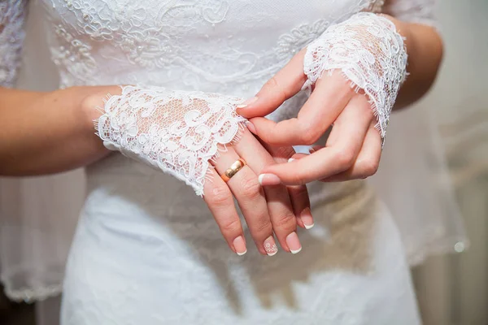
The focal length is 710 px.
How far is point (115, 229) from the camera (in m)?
0.645
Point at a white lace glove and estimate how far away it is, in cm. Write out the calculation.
Position in the image: (171, 128)
Opposite edges: (96, 122), (237, 135)
Size in the image = √((237 - 96)² + (135 - 122)²) = 142 px
True size ≈ 10.5 cm
Depth = focal length · true size / size in the image = 710 · 10.5 / 142 = 52.5 cm
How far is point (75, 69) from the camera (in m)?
0.632
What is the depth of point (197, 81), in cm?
60.9
